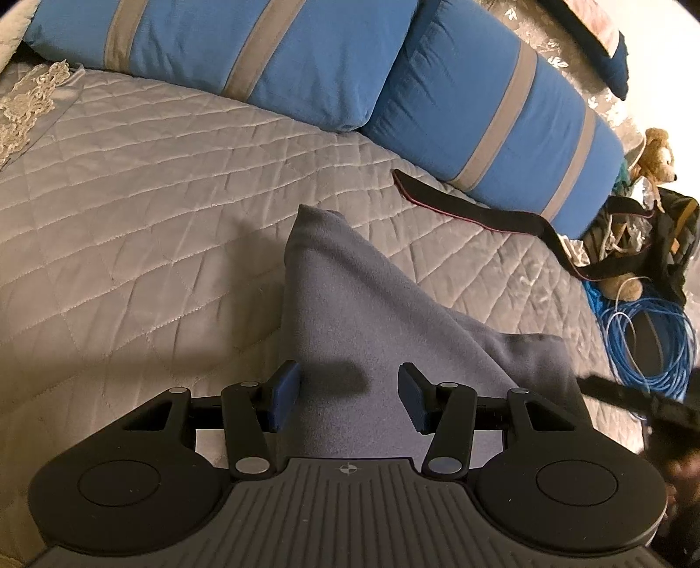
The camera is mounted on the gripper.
please estimate depth for the grey quilt near (153, 210)
I need it in centimeters.
approximately 23.4 cm
What's the z-distance of the spot at (184, 428) from the camera (centimeters)?
approximately 7.3 cm
The spot at (427, 142) closer than 30 cm to the lens? Answer yes or no.
no
